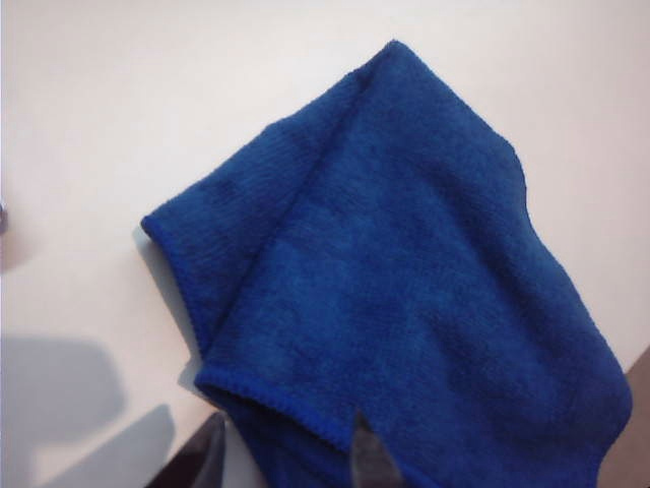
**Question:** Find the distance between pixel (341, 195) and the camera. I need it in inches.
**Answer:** 6.6 inches

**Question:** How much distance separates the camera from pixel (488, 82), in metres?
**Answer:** 0.236 metres

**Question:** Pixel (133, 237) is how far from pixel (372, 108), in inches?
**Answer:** 3.9 inches

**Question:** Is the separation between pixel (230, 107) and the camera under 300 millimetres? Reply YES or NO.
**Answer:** YES

